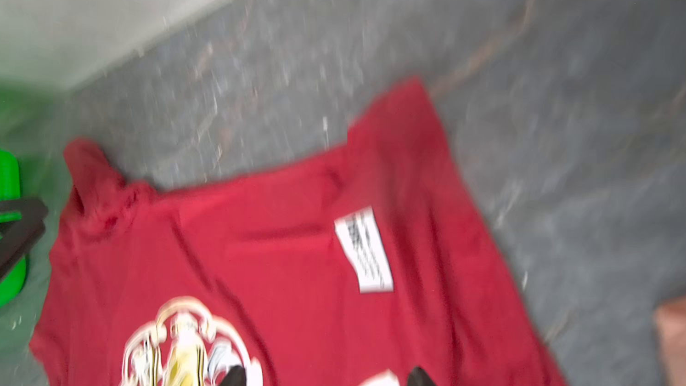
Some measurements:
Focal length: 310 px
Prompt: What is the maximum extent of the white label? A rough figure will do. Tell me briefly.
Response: Estimated 0.05 meters.

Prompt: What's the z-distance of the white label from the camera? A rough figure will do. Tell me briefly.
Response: The white label sits about 0.21 meters away.

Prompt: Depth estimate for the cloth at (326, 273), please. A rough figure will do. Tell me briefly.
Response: 0.24 meters.

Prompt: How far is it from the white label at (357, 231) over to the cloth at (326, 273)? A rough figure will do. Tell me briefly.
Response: It's about 0.05 meters.

